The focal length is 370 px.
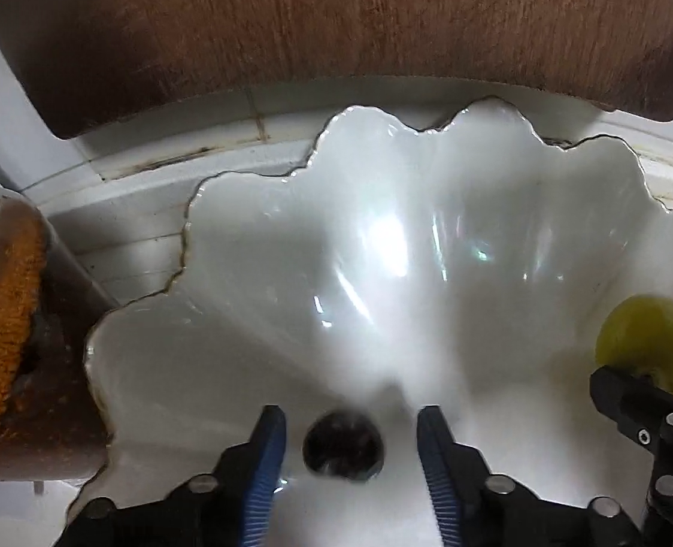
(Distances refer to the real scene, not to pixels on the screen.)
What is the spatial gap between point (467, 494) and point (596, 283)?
0.421 ft

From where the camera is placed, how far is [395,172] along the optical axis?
14.0cm

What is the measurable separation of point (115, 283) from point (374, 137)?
0.540 feet

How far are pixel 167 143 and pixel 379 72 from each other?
0.387ft

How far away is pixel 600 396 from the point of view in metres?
0.101

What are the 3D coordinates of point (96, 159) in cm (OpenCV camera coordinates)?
(-13.5, -6.9, 16.9)

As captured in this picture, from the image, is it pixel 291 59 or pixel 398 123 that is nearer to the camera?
pixel 291 59

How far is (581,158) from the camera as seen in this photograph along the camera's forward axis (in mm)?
129

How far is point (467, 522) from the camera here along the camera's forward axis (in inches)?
2.47

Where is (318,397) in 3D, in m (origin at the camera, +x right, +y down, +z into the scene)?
(-0.007, 0.047, 0.136)

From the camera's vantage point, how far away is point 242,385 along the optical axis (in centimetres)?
12.5

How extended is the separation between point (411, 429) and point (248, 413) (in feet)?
0.203

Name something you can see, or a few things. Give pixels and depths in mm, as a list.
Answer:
- white scalloped bowl (415, 250): 152 mm
- blurred plum (345, 448): 123 mm
- white counter (146, 214): 190 mm

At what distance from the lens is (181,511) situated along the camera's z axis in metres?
0.062

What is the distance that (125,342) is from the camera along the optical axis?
0.098 metres

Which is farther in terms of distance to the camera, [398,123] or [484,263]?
[484,263]

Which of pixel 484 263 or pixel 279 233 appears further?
pixel 484 263

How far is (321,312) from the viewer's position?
0.141 meters
